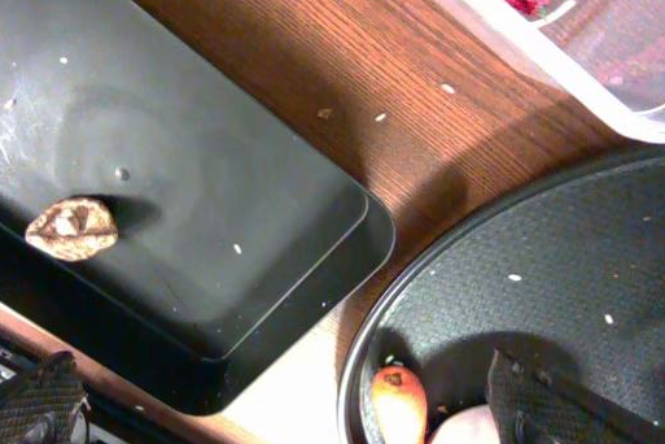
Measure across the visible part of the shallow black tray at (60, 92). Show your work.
Physical size ≈ 17.7 cm
Edge pixels: (19, 311), (186, 46)
Apparent size = √((186 − 19)² + (311 − 46)²) = 313 px
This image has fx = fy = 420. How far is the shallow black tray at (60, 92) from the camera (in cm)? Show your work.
Distance = focal length × physical size / apparent size = 420 × 17.7 / 313 = 23.8 cm
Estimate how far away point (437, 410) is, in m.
0.29
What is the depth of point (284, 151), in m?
0.23
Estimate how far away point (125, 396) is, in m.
0.33
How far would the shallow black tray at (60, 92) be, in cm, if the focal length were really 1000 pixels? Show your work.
Distance = focal length × physical size / apparent size = 1000 × 17.7 / 313 = 56.5 cm
